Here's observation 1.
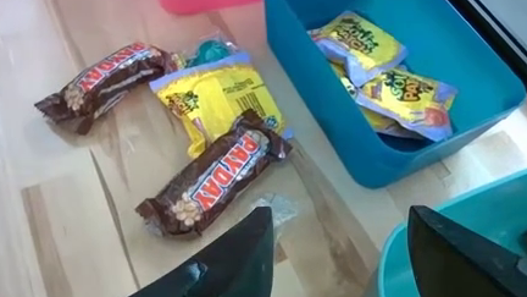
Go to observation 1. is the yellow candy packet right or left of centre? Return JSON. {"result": "right"}
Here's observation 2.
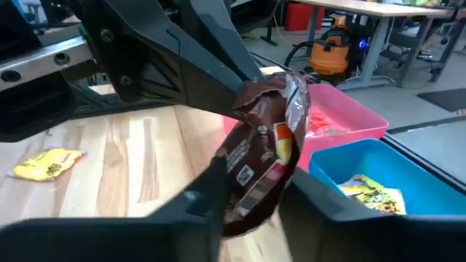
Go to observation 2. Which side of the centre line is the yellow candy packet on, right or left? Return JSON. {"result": "left"}
